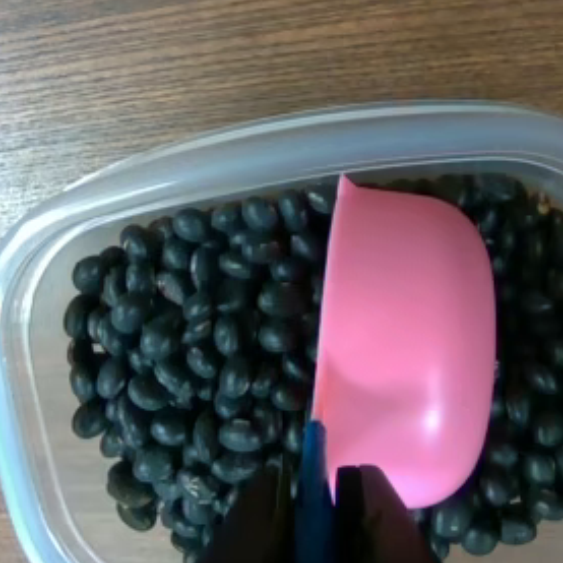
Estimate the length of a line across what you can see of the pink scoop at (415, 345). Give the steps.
Real size: about 3.6 cm
Edge pixels: (321, 337), (493, 353)
Size in pixels = sqrt((493 - 321)^2 + (353 - 337)^2) = 173 px
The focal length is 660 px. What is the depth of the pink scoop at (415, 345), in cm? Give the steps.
Distance from the camera = focal length * real size / size in pixels = 660 * 3.6 / 173 = 13.7 cm
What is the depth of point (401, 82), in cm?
19.8
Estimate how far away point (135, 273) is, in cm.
16.1
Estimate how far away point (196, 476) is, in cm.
15.8
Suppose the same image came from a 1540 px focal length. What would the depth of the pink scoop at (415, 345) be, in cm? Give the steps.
Distance from the camera = focal length * real size / size in pixels = 1540 * 3.6 / 173 = 32.0 cm
